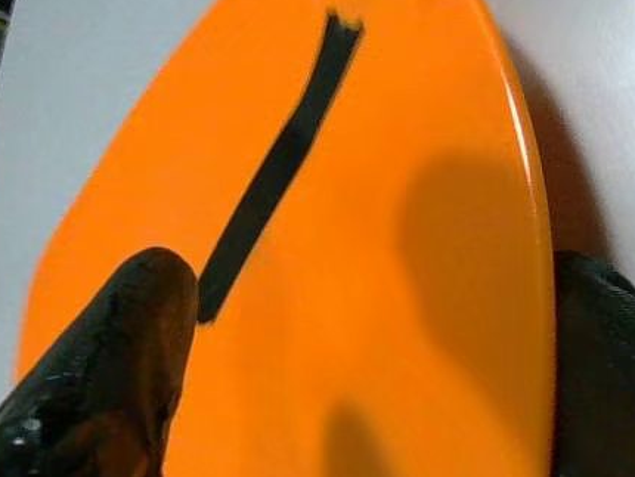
Prompt: How far apart are the surface at (368, 55) and the surface at (355, 245) in real space, point to point?
Response: 4.2 cm

Prompt: Camera-to-surface at (318, 39) range?
Response: 15.0 cm

Prompt: does the surface at (282, 393) sit further than 28 cm away from the lens
True or false?
Response: false

Prompt: Estimate the extra distance from the camera to the surface at (355, 245) compared with the surface at (508, 355).
Response: 3.8 cm

Prompt: How far from the camera would you say the surface at (368, 55) is?
Response: 13.0 cm

Prompt: how far away is the surface at (114, 362) from the camera in this shot
Response: 7.1 cm

Prompt: Can you estimate how far the surface at (282, 393) is from the surface at (114, 362)?
Response: 6.6 cm

Prompt: Tell me the distance between the camera and the surface at (333, 5).
Response: 14.4 cm

